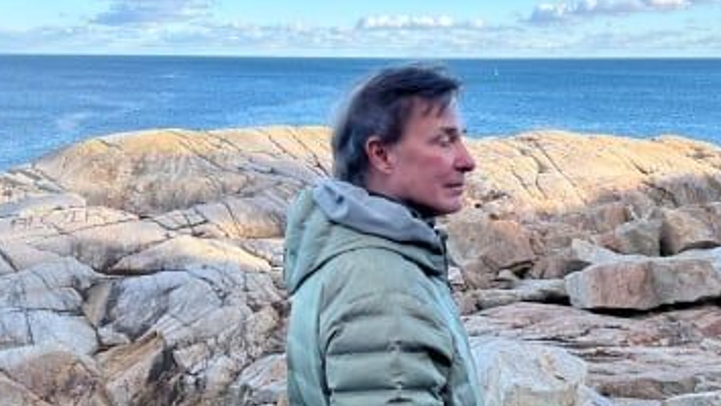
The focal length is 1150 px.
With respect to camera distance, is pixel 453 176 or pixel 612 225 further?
pixel 612 225

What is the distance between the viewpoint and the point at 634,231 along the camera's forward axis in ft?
74.4

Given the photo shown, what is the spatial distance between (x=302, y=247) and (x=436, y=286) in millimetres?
386

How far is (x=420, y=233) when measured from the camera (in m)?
3.01

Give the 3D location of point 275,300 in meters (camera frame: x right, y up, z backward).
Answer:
(-1.54, -1.79, -21.13)

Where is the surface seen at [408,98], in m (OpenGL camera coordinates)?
(0.13, 0.29, -3.20)

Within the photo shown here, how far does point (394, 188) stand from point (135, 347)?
17.0m

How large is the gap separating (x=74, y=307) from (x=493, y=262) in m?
8.07

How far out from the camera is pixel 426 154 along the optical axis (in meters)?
3.21

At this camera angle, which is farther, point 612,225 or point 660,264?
point 612,225

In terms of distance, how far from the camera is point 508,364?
9707 mm

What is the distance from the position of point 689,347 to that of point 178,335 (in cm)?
893

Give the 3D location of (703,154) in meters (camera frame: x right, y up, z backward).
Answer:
(11.02, 1.57, -36.49)

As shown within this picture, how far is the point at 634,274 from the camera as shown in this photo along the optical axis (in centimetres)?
1697

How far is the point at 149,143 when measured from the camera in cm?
3213

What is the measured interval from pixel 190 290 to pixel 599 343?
8.70 meters

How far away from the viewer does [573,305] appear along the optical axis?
57.5 ft

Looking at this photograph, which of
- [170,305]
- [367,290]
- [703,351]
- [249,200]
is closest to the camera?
[367,290]

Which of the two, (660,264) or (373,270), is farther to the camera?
(660,264)

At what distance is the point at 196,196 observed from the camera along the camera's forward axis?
2938cm

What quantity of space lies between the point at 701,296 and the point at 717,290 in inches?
11.7

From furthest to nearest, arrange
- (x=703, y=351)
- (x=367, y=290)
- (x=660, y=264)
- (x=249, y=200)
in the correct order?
(x=249, y=200), (x=660, y=264), (x=703, y=351), (x=367, y=290)

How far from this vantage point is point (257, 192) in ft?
95.3
